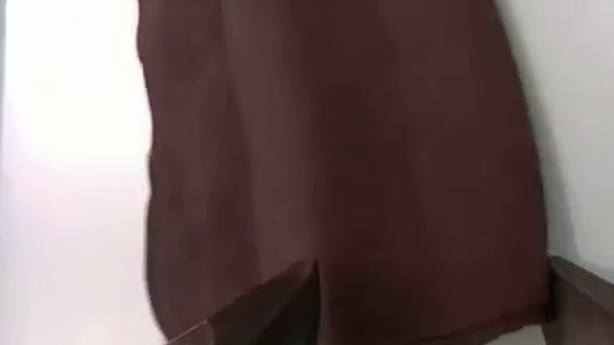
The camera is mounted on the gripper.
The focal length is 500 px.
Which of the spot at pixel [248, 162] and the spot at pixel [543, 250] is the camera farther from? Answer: the spot at pixel [248, 162]
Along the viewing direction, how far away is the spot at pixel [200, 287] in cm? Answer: around 17.6 cm
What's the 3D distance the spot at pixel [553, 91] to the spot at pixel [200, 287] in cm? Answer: around 12.9 cm
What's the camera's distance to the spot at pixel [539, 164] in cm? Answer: around 10.7 cm
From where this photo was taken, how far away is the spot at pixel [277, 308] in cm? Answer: around 8.0 cm
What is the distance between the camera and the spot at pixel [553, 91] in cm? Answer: around 10.7 cm
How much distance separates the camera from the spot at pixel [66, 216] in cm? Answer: around 27.2 cm
